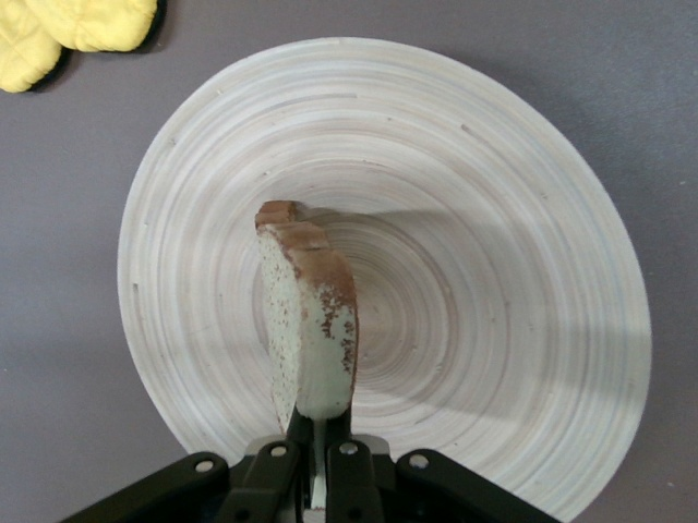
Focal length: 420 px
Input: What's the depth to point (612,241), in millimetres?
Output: about 172 mm
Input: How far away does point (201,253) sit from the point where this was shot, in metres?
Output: about 0.267 m
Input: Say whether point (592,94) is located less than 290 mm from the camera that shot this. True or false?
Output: true
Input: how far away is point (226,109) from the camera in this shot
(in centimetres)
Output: about 22.0 cm
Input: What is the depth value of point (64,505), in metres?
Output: about 0.461 m
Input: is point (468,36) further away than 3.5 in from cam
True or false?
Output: true
